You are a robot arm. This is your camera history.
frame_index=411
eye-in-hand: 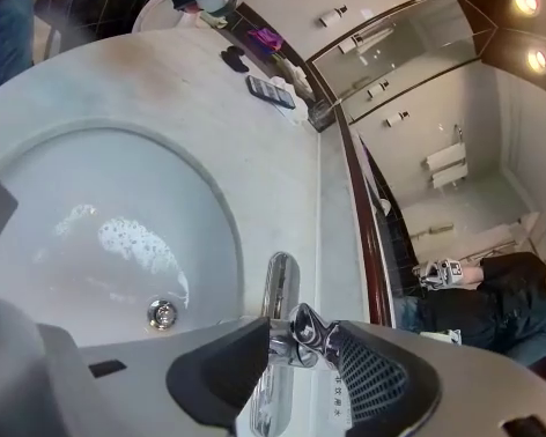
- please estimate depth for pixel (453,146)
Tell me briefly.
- 85.2cm.
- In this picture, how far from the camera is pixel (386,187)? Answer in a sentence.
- That's 140.7cm.
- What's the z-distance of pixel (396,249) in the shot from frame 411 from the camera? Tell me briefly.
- Approximately 143.5cm.
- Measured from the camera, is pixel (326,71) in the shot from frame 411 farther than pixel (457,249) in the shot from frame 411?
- Yes
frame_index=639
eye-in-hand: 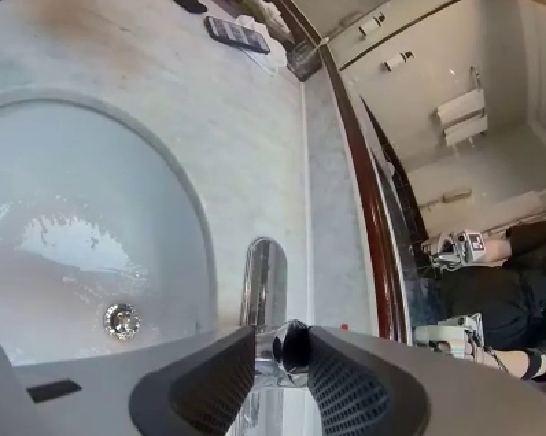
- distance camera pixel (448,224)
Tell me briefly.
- About 126.0cm.
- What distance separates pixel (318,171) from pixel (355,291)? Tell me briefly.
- Best guess: 24.1cm.
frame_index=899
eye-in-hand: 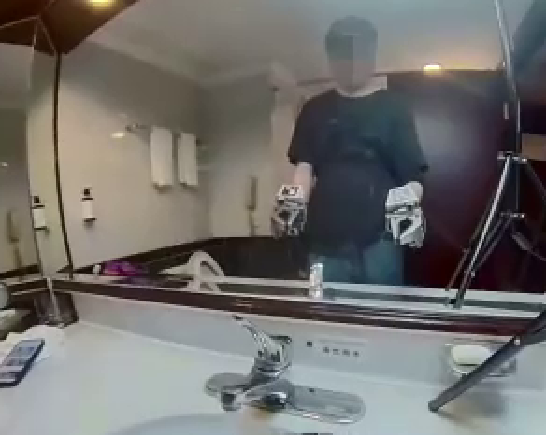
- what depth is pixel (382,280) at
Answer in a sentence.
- It's 99.4cm away.
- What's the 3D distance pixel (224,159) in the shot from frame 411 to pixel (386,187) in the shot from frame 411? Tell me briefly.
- roughly 160.6cm
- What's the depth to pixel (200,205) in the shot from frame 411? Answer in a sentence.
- Its depth is about 24.9cm.
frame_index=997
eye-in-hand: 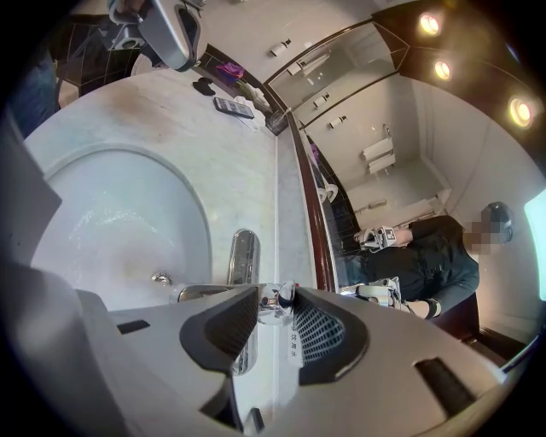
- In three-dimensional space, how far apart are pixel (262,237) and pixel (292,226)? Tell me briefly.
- About 7.9cm apart.
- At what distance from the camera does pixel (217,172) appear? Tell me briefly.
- Approximately 27.1cm.
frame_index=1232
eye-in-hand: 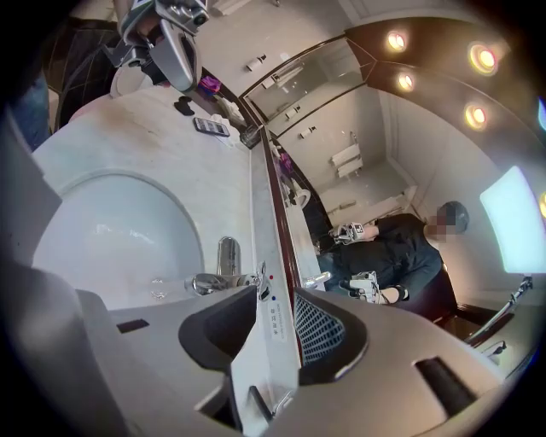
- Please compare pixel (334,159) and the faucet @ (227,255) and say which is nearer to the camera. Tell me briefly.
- The faucet @ (227,255).
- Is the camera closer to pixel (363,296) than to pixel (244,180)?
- Yes
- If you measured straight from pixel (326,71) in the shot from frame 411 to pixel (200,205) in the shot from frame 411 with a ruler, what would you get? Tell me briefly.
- Somewhere around 184.5cm.
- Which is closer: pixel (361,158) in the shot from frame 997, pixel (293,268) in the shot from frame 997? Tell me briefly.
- Closer: pixel (293,268) in the shot from frame 997
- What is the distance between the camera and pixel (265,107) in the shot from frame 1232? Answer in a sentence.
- It's roughly 142.8cm from the lens.
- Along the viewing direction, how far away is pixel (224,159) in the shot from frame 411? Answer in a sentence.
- The depth is 28.9cm.
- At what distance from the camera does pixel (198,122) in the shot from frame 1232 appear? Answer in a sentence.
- It's 39.2cm away.
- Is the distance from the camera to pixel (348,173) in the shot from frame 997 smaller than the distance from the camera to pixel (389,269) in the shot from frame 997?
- No
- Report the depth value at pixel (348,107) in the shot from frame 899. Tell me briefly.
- Around 104.1cm.
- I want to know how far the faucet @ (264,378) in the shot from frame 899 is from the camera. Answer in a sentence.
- That's 33.7cm.
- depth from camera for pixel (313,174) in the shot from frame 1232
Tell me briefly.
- Roughly 158.1cm.
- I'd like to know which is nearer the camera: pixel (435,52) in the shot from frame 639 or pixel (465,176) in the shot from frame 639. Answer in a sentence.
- Pretty sure it's pixel (435,52) in the shot from frame 639.
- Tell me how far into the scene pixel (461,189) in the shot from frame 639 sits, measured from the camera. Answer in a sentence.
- Its depth is about 122.4cm.
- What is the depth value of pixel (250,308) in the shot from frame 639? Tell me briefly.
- 21.9cm, roughly.
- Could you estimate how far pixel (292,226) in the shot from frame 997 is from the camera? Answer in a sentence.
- I'd say 31.1cm.
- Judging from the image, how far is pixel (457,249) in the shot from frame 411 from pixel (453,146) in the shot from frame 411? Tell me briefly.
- Best guess: 87.4cm.
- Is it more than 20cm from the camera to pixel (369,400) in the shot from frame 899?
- Yes
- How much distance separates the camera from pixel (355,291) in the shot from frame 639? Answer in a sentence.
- The depth is 24.7cm.
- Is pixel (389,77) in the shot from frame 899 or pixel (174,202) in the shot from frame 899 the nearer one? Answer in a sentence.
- Pretty sure it's pixel (389,77) in the shot from frame 899.
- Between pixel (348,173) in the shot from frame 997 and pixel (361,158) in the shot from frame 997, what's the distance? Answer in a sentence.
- They're about 25.7cm apart.
